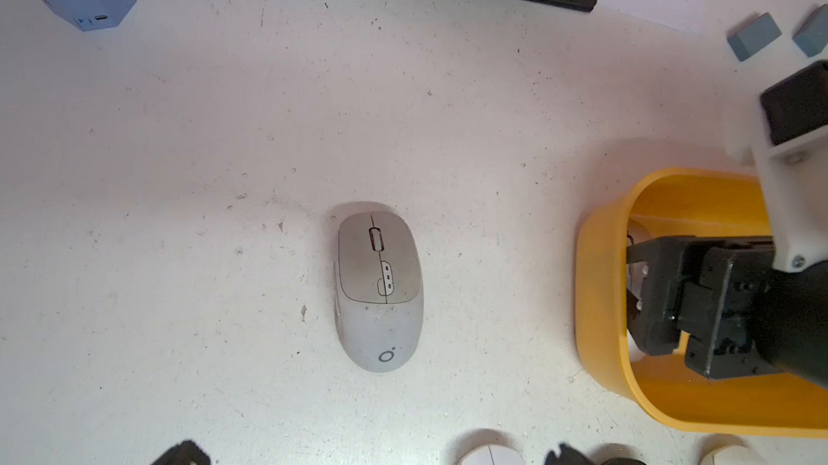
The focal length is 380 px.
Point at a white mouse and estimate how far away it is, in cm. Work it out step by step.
Location: (378, 271)
Edge pixels: (335, 292), (421, 291)
Apparent size = √((421 - 335)² + (292 - 291)²) = 86 px
Actual size ≈ 6.0 cm
Distance from the camera = focal length × actual size / apparent size = 380 × 6.0 / 86 = 26.5 cm
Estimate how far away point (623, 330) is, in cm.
24.3
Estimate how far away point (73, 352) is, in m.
0.26
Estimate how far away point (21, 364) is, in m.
0.26
